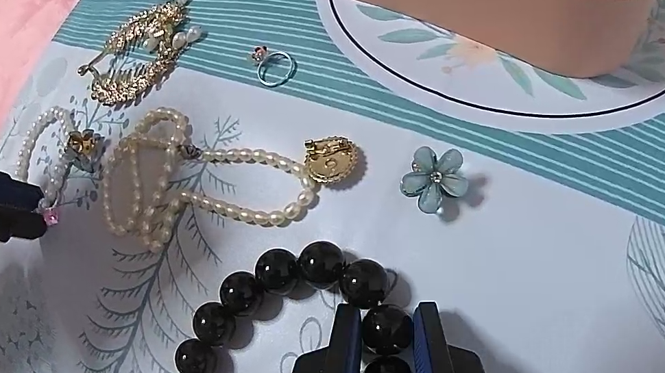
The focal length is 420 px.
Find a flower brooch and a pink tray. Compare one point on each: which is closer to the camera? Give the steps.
Flower brooch: at (435, 177), depth ≈ 14.2 cm
Pink tray: at (576, 26), depth ≈ 11.9 cm
Comparison: 11.9 < 14.2
Closer to the camera: pink tray
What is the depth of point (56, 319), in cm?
16.0
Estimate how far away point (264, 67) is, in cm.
17.6
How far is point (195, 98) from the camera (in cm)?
17.8
